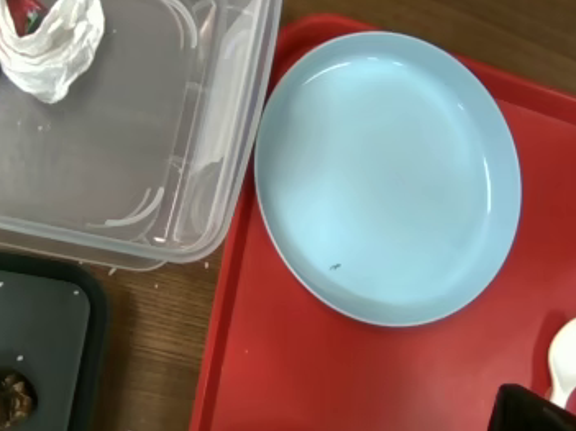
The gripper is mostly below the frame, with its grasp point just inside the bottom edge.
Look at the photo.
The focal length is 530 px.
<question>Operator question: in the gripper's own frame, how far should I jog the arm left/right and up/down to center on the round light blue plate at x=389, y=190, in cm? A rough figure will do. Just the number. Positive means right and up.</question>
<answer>(10, -6)</answer>
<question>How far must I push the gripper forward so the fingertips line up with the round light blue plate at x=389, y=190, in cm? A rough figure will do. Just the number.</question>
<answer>25</answer>
